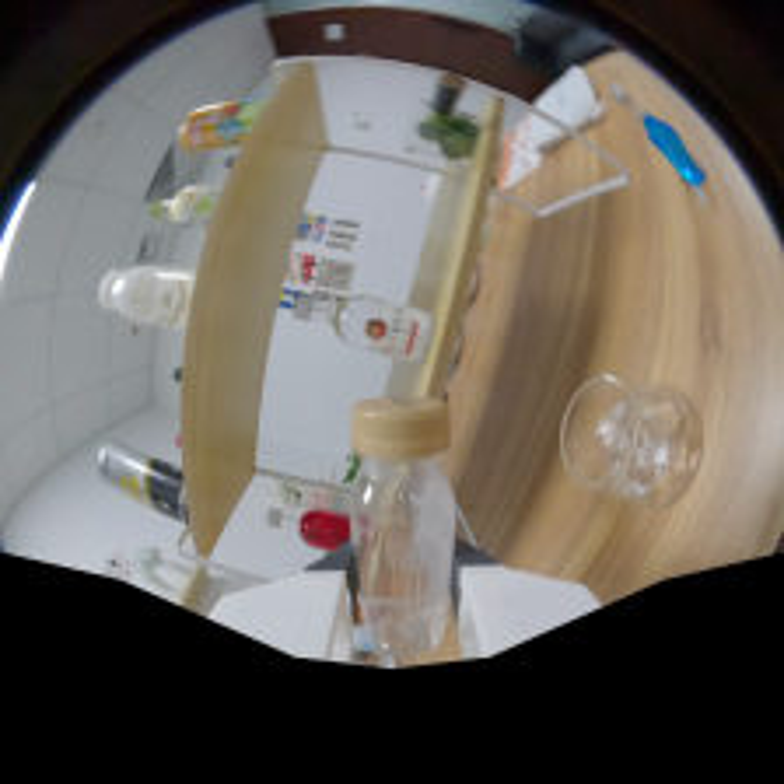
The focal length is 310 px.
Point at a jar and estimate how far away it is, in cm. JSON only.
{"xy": [404, 509], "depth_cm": 8.9}
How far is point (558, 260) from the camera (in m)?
0.315
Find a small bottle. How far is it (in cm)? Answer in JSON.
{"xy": [362, 323], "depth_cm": 20.0}
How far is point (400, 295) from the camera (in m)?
1.958
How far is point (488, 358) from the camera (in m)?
0.483
